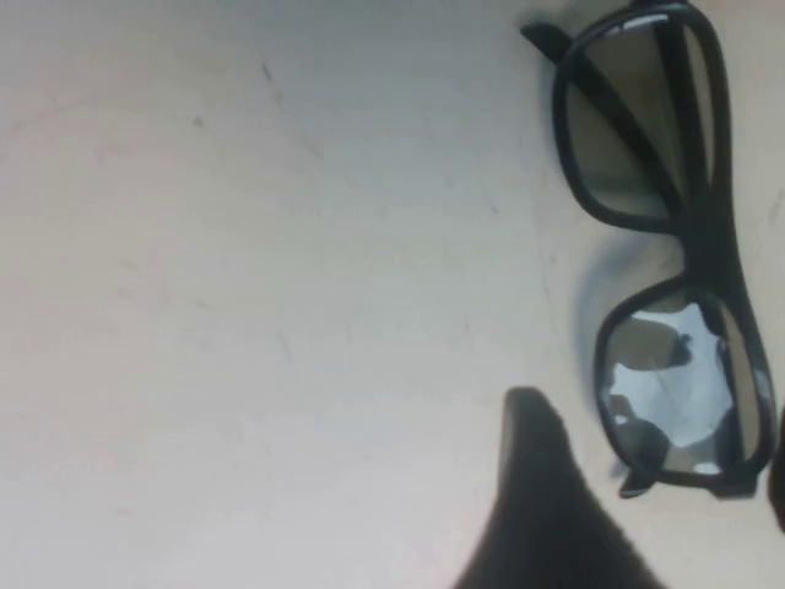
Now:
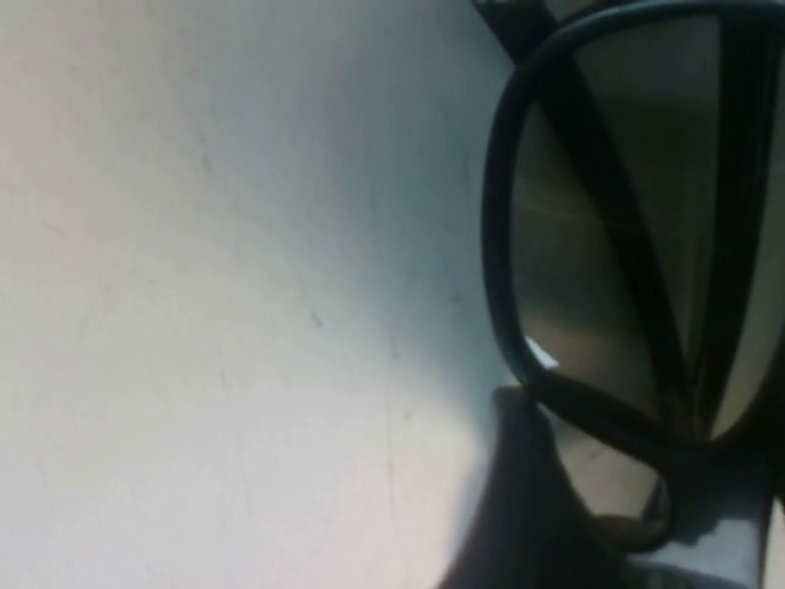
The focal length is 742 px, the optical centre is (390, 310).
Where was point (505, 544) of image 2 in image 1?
on the gripper
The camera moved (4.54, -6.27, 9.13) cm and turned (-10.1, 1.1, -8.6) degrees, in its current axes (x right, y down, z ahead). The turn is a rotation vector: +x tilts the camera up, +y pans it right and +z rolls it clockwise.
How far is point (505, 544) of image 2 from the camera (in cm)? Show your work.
Match in image 1: it moves with the camera, so can't triangulate
Depth ≈ 7.7 cm
